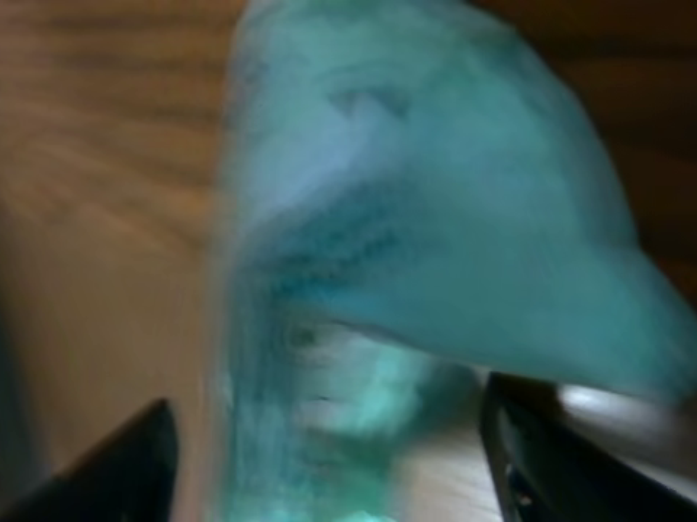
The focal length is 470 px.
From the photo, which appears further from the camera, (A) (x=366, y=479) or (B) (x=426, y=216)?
(A) (x=366, y=479)

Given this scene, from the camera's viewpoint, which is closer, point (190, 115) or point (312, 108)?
point (312, 108)

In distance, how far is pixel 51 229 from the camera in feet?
0.551

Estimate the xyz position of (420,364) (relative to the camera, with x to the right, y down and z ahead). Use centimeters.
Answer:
(1.4, 2.1, 9.4)

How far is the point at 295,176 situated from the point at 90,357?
0.151 metres

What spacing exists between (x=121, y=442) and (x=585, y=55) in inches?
3.47

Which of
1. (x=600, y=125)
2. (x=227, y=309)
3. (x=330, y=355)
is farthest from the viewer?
(x=227, y=309)

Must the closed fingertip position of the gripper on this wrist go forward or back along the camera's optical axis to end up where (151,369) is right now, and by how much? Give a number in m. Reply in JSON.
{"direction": "forward", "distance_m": 0.068}

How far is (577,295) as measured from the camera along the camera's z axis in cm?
7.3

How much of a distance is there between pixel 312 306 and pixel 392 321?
0.016 meters

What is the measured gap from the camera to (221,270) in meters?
0.124

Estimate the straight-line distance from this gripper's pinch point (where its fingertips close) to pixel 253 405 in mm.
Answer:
18

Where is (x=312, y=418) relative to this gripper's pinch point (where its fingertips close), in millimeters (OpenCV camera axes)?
(-3, 0, 7)

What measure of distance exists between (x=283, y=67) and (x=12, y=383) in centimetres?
27.2

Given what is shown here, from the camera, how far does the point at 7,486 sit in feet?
0.882

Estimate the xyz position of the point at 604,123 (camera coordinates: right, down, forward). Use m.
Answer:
(0.036, -0.020, 0.068)

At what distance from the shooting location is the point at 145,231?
0.136 m

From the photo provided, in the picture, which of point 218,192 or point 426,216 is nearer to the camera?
point 426,216

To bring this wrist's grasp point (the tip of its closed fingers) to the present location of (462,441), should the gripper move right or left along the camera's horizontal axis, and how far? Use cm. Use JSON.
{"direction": "right", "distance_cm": 2.9}

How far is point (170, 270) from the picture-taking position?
136 millimetres

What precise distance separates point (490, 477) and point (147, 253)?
0.360 feet

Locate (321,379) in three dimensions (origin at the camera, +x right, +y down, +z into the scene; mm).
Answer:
(-6, 25, 98)

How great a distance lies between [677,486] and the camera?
0.081m

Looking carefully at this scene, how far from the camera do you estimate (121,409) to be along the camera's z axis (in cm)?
18.8

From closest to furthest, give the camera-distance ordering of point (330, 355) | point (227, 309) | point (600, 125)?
point (600, 125), point (330, 355), point (227, 309)

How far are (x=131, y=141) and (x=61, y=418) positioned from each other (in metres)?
0.179

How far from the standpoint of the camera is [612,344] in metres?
0.074
